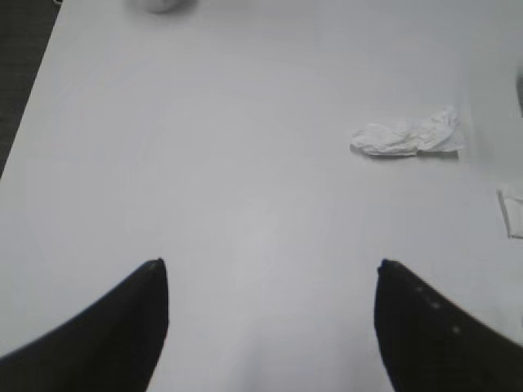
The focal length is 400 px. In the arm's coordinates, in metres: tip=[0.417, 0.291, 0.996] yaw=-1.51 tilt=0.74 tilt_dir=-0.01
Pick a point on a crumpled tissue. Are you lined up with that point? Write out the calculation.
Crumpled tissue: at (406, 135)
Where the gripper would land if it went straight down: (249, 326)
Offset right in the picture ~ 0.144 m
Offset up in the picture ~ 0.170 m
Picture right, in the arm's axes = (cos(yaw), sin(yaw)) = (cos(-1.51), sin(-1.51)) = (0.061, -0.998)
Picture up, in the arm's axes = (-sin(yaw), cos(yaw)) = (0.998, 0.061)
Move = offset right * picture right + offset up * picture up = 0.144 * (0.061, -0.998) + 0.170 * (0.998, 0.061) = (0.178, -0.133) m
New position = tip + move = (0.417, 0.291) + (0.178, -0.133) = (0.595, 0.158) m
Length of the move = sqrt(0.178**2 + (-0.133)**2) = 0.222 m
Lined up (within 0.02 m)? 0.222 >= 0.02, so no
